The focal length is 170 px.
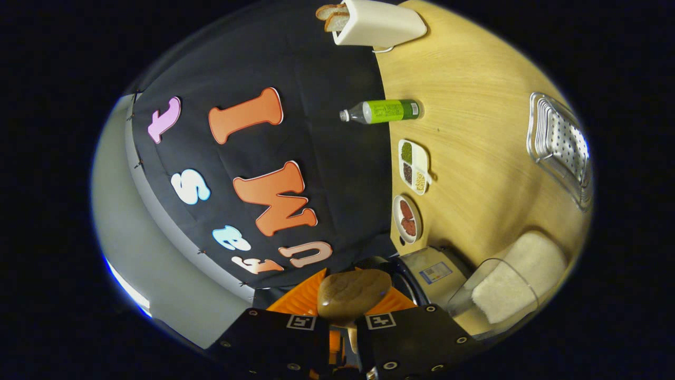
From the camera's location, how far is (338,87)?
19.08 inches

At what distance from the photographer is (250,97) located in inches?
17.59

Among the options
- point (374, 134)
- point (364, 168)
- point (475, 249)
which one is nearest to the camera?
point (475, 249)

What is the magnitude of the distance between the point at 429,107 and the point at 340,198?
0.558 m

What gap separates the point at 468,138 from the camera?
240 millimetres

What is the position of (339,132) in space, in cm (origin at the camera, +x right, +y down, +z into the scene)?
(0.1, -25.7, 59.2)

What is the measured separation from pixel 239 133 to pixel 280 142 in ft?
0.575

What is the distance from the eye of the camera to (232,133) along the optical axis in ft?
1.669

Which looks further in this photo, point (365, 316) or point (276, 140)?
point (276, 140)

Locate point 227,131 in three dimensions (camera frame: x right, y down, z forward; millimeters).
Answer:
(-432, -270, 500)

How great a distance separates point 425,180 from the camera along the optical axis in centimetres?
44.1

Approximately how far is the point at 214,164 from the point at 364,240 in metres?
0.903

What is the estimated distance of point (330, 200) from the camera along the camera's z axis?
755 mm

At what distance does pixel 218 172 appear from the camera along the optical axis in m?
0.583

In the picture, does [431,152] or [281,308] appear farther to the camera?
[431,152]

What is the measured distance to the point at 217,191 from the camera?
0.625 metres

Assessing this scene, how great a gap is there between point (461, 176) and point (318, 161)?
19.71 inches
